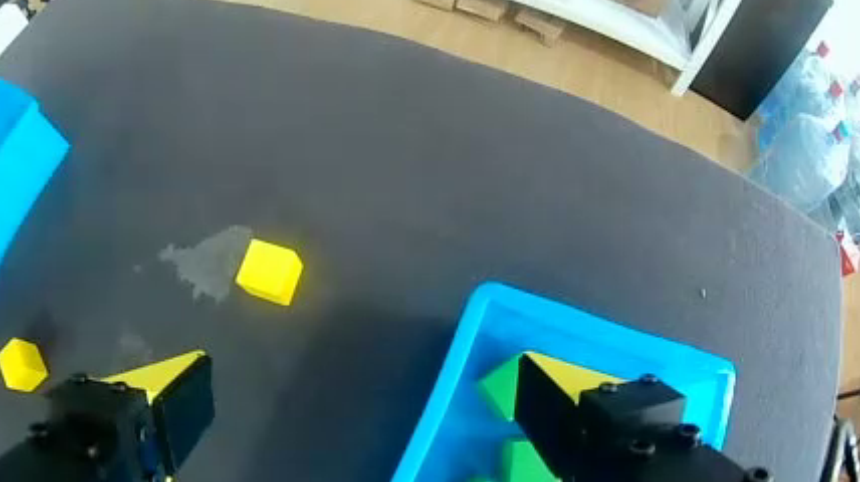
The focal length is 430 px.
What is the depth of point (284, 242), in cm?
29.2
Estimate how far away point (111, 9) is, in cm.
44.9
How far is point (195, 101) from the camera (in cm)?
35.6
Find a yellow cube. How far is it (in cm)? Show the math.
Position in the image: (270, 274)
Opposite edges: (241, 262), (296, 280)
Apparent size = √((296 − 241)² + (280 − 262)²) = 58 px
Actual size ≈ 3.7 cm
Depth = focal length × actual size ÷ apparent size = 430 × 3.7 ÷ 58 = 27.4 cm
